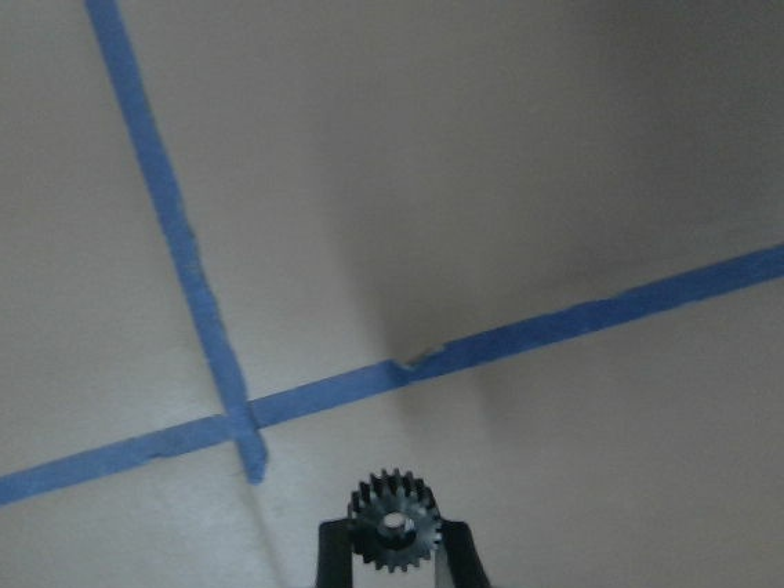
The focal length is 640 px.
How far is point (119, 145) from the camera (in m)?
0.21
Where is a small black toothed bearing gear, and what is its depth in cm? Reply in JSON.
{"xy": [392, 510], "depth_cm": 15.5}
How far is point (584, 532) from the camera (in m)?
0.21
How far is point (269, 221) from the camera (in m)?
0.21
